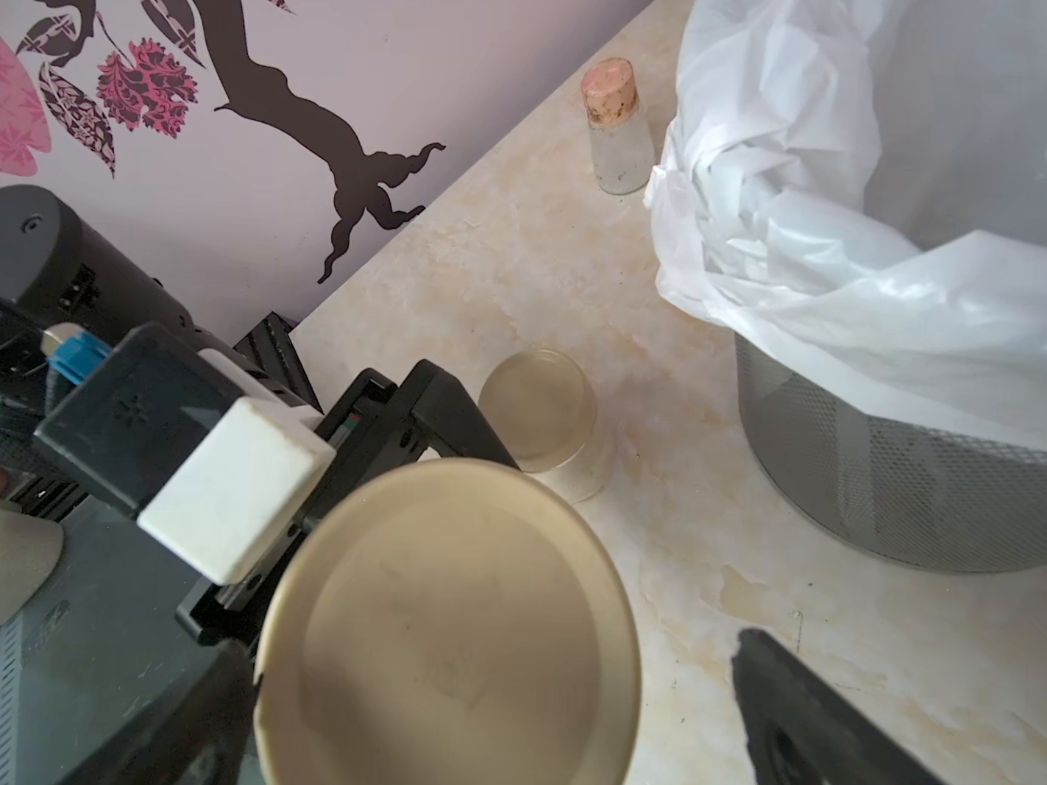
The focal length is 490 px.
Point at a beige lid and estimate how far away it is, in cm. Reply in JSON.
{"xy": [449, 652], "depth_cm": 10.8}
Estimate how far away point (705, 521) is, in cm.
37.6
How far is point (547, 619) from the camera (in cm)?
11.1
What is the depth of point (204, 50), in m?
0.507
